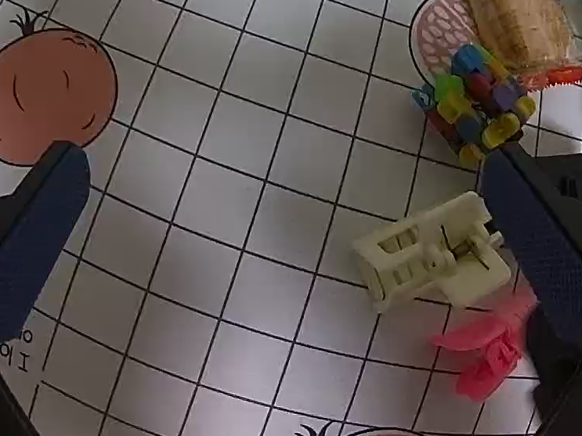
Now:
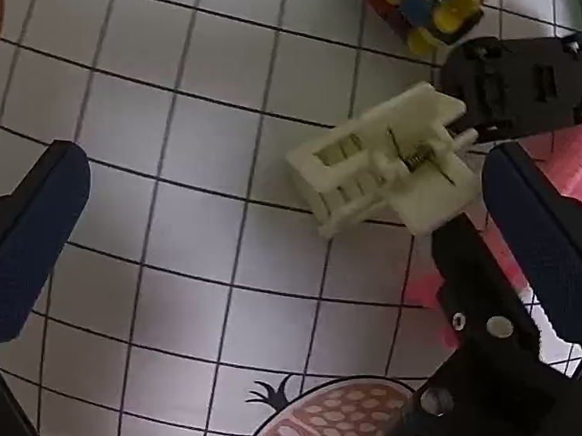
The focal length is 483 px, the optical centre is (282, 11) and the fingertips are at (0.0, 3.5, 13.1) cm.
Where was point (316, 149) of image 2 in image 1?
[379, 240]
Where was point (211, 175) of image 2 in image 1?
[287, 252]
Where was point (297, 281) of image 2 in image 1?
[348, 343]
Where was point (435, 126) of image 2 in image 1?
[477, 225]
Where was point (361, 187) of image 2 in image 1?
[412, 272]
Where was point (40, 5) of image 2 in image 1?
[151, 95]
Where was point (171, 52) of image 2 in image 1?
[264, 148]
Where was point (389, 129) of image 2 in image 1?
[441, 227]
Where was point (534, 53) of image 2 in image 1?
[561, 167]
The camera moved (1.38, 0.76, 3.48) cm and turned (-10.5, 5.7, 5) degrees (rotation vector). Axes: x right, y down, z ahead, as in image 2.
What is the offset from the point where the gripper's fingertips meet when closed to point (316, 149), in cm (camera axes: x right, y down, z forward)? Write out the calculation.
Match in image 1: (379, 240)
Lens distortion: too large to triangulate
Depth by eye ~ 12.1 cm
Right of the camera ~ 0.9 cm
Down from the camera ~ 3.6 cm
From the fingertips = (right, down, depth) - fingertips = (0.9, 3.6, 12.1) - (0.0, 3.5, 13.1) = (0.9, 0.1, -1.0) cm
Between the fingers? yes
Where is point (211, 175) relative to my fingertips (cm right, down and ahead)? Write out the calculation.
Match in image 1: (287, 252)
Lens distortion: too large to triangulate
Depth by eye ~ 14.5 cm
Right of the camera ~ -2.3 cm
Down from the camera ~ 5.2 cm
From the fingertips = (right, down, depth) - fingertips = (-2.3, 5.2, 14.5) - (0.0, 3.5, 13.1) = (-2.3, 1.7, 1.4) cm
Between the fingers? no
